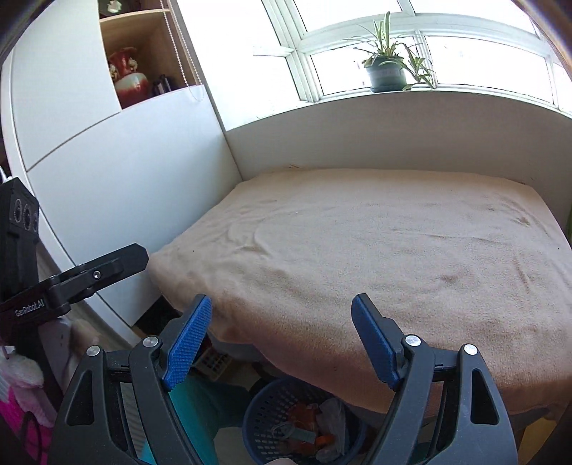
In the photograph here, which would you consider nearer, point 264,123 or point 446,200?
point 446,200

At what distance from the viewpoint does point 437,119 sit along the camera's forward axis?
32.7 cm

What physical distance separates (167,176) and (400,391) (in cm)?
66.2

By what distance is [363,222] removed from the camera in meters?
0.300

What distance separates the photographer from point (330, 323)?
0.618ft

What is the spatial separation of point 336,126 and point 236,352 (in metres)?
0.561

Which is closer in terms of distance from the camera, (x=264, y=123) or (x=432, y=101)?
(x=432, y=101)

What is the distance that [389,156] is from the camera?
17.45 inches

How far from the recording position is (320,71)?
102.7 cm

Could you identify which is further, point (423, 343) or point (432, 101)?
point (432, 101)

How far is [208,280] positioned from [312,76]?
127.1cm

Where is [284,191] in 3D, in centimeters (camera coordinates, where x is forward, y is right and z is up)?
(50.8, 0.7, 10.8)

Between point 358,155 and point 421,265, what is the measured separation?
1.219ft

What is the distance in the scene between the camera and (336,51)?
891mm

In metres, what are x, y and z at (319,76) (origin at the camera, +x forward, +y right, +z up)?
(1.053, 0.228, 0.968)

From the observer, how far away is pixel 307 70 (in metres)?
1.006

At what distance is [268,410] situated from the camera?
1.300 ft

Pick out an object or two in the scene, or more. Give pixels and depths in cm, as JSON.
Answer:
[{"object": "red vase", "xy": [129, 78], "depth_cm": 48.2}]
